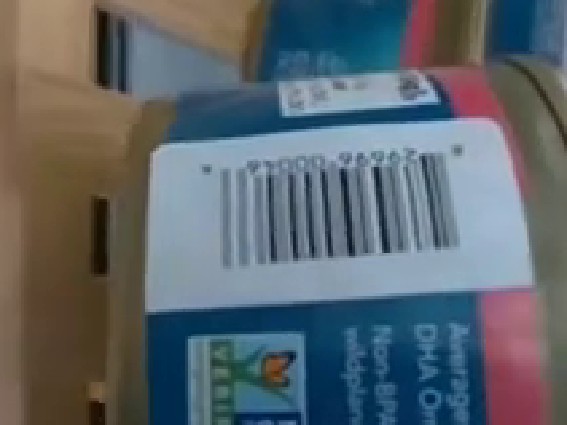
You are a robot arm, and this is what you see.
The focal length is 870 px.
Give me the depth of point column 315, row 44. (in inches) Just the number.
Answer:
7.2
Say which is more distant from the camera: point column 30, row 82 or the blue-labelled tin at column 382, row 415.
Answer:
point column 30, row 82
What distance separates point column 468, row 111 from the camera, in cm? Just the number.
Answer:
9.2
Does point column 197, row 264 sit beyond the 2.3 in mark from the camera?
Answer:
yes
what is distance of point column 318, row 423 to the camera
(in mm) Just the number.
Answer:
75
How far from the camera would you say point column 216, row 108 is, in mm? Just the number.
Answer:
98
